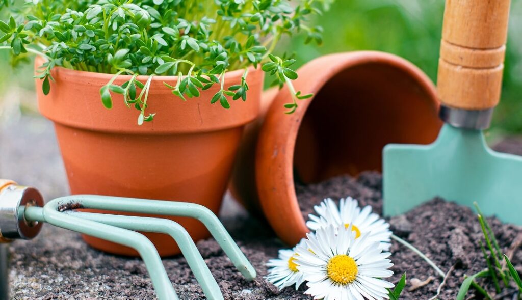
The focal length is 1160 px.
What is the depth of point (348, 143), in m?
0.593
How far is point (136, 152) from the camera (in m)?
0.511
